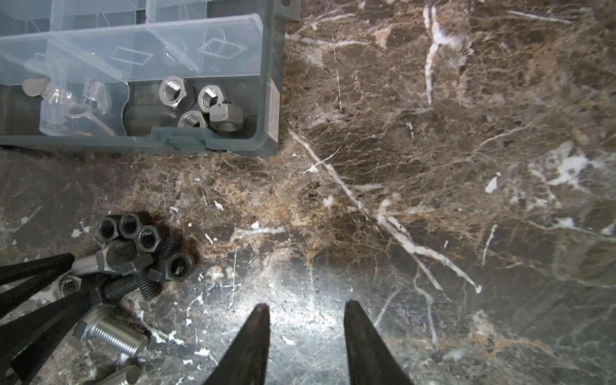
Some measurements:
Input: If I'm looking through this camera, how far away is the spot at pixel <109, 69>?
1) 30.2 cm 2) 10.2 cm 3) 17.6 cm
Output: 3
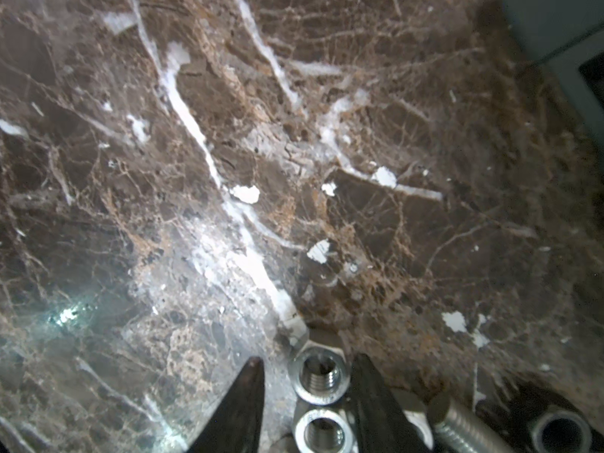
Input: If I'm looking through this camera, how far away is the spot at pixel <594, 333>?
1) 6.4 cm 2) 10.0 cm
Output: 2
